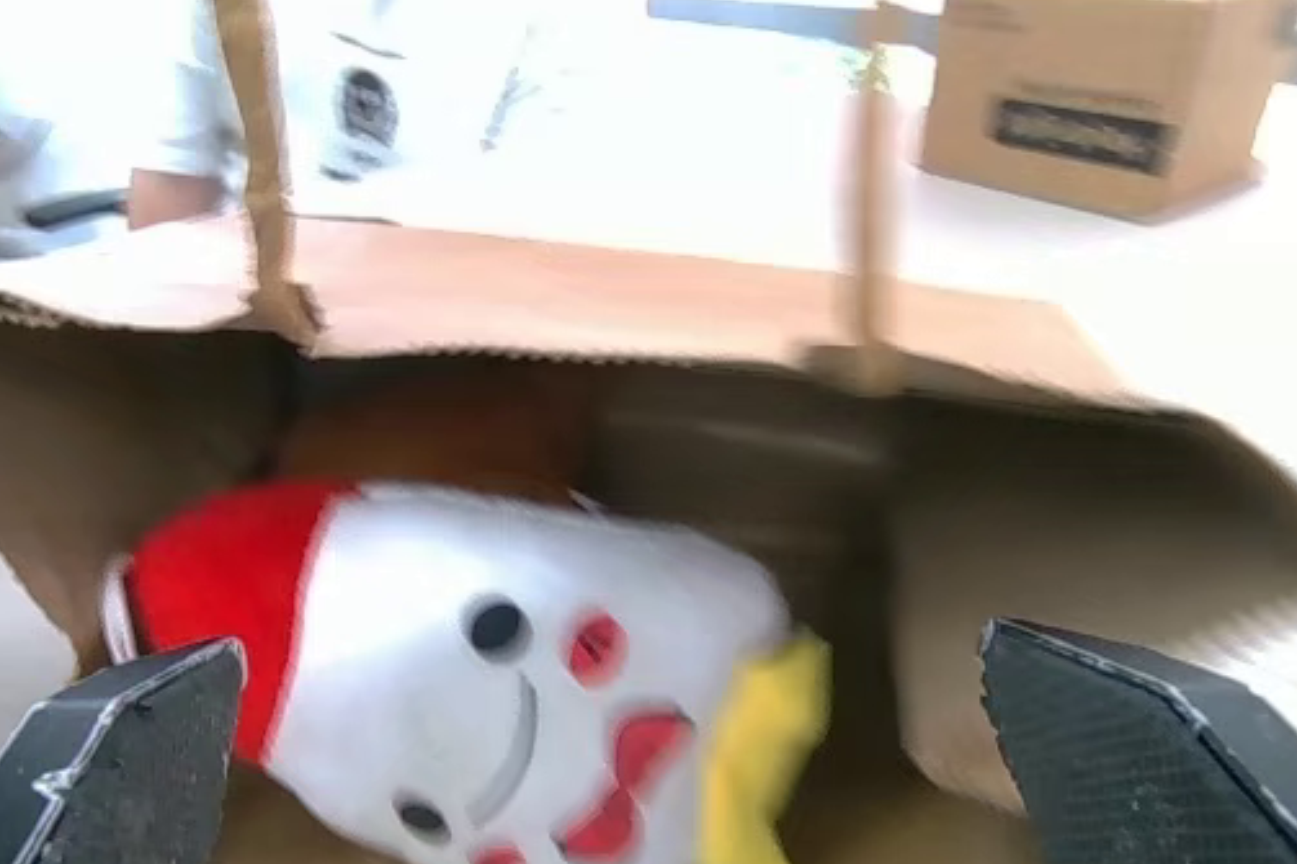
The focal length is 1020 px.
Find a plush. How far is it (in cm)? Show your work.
Pixel: (553, 700)
Opposite edges: (373, 846), (632, 522)
Apparent size = √((632 - 373)² + (846 - 522)²) = 415 px
Physical size ≈ 6.8 cm
Distance from the camera = focal length · physical size / apparent size = 1020 · 6.8 / 415 = 16.7 cm
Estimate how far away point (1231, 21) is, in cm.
42.6
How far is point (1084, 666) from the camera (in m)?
0.083
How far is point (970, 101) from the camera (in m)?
0.528
